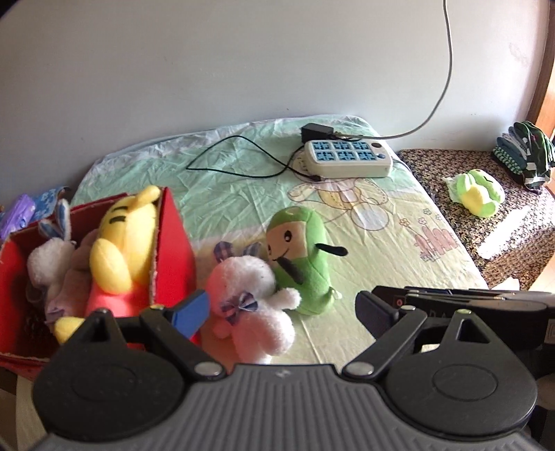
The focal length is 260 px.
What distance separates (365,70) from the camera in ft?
1.892

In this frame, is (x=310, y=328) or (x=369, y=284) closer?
(x=310, y=328)

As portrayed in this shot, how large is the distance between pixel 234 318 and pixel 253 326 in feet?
0.076

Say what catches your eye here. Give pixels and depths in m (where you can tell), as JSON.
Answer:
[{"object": "red box", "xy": [173, 256], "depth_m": 0.243}, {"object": "yellow bear", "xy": [121, 243], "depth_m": 0.182}, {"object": "power strip", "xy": [347, 158], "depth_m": 0.464}, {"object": "white bunny", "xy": [48, 263]}, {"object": "pink-white bunny", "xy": [250, 298], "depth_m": 0.253}]

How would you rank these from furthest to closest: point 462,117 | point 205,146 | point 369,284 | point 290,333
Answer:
point 462,117 → point 205,146 → point 369,284 → point 290,333

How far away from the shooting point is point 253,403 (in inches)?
1.86

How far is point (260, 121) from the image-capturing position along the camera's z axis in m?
0.601

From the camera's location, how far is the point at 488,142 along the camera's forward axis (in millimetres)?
813

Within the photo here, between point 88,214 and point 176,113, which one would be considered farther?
point 176,113

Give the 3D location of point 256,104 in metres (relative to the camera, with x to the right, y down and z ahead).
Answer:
(-0.076, -0.324, 0.605)

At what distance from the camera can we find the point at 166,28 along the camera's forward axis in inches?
15.75

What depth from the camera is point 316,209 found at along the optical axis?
423 millimetres

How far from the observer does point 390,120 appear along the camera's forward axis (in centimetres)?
70.6

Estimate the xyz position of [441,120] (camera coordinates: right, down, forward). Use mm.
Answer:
(542, -387, 725)

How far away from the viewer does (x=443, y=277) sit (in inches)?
12.83

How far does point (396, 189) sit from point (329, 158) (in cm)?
14.2

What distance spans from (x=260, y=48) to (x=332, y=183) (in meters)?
0.371

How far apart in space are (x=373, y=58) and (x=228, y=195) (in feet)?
1.740
